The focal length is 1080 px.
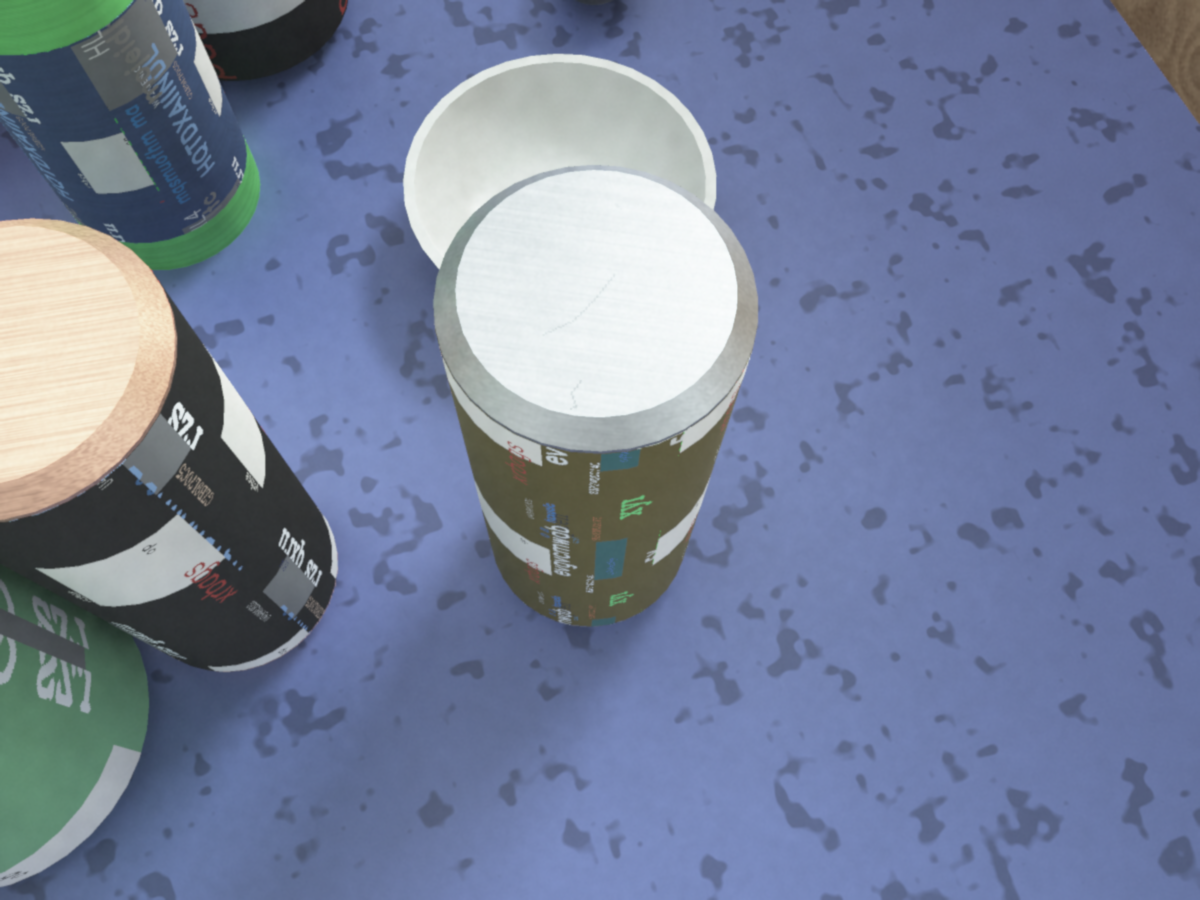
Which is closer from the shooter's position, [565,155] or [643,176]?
[643,176]

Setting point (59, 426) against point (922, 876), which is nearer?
point (59, 426)

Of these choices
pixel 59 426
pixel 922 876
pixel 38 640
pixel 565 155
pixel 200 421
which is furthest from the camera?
pixel 565 155

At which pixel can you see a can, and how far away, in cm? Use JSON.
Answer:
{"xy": [593, 378], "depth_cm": 16.7}

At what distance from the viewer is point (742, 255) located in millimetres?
179

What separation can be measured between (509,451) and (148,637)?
112 millimetres

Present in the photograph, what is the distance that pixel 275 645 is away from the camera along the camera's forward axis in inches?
10.64

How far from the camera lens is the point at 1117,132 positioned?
35.1cm

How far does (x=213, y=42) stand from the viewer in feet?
1.077

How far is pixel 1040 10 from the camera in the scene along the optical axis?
1.211ft

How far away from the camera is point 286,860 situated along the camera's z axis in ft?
0.872

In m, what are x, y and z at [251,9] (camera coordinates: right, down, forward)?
(-0.103, -0.130, 0.320)

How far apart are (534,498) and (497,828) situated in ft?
0.375

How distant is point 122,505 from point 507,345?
0.067 meters

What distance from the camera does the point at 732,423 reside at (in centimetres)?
31.1

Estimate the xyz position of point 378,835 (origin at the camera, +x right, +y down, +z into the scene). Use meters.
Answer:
(-0.055, 0.095, 0.268)

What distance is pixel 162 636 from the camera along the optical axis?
0.237 meters

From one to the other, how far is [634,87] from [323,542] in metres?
0.162
